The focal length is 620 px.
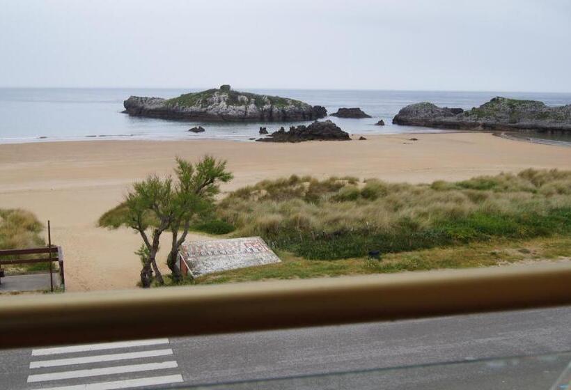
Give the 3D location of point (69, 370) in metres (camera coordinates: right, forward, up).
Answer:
(-1.54, 4.45, -1.25)

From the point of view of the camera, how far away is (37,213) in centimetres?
1991

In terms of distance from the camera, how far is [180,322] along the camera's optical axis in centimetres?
124

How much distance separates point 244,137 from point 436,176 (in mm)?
32032

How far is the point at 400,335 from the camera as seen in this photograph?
237 centimetres

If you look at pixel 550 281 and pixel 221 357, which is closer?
pixel 550 281

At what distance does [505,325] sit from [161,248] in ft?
38.9

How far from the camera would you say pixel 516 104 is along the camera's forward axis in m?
79.7

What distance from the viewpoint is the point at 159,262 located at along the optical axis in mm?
12648

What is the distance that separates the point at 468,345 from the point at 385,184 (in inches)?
801

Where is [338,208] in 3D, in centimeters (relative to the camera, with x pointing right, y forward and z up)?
(148, 1759, -38)

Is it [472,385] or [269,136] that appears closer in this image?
[472,385]

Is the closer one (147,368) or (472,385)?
(472,385)

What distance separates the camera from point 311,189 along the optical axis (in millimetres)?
22844

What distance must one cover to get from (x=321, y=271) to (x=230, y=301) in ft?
29.0

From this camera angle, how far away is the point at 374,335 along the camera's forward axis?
84.1 inches

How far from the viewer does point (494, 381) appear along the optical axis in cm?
173

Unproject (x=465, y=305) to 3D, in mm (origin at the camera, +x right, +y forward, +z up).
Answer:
(394, 1365, -242)

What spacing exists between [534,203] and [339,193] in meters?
6.35

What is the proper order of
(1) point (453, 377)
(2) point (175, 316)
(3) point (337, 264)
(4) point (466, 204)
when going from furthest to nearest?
(4) point (466, 204)
(3) point (337, 264)
(1) point (453, 377)
(2) point (175, 316)

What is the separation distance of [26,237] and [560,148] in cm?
4435

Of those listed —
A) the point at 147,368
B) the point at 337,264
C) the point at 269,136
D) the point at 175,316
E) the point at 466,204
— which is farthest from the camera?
the point at 269,136

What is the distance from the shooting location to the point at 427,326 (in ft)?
6.28
